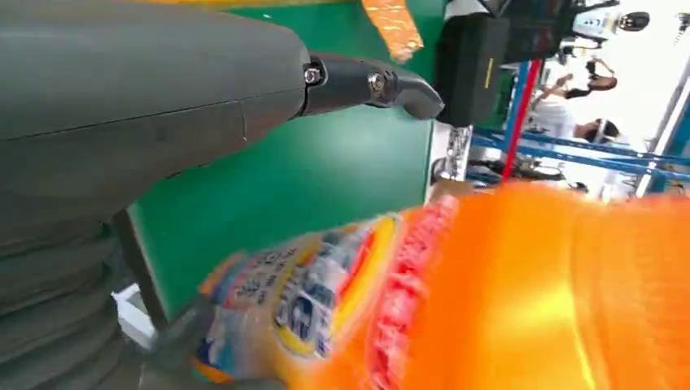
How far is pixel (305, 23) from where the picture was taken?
17.3 in
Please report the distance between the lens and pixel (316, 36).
18.3 in
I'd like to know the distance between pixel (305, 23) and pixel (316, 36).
1.1 in
